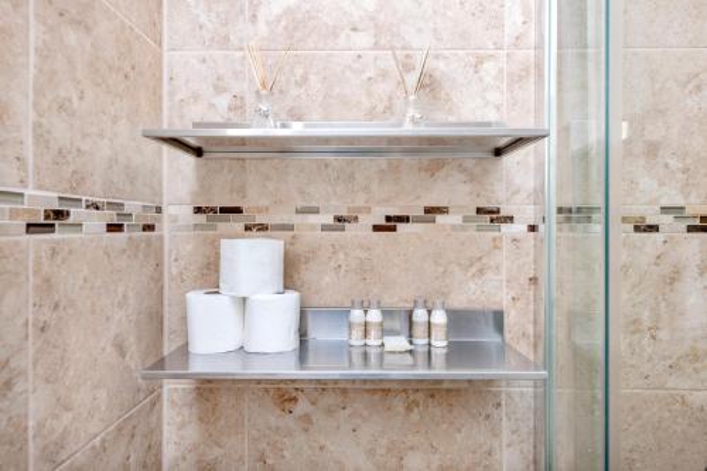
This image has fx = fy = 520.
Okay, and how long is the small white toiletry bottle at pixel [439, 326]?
Probably 8.2 centimeters.
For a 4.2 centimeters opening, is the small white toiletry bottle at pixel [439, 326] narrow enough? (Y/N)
Y
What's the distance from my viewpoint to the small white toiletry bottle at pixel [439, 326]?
The camera is 93.6 centimeters from the small white toiletry bottle at pixel [439, 326].
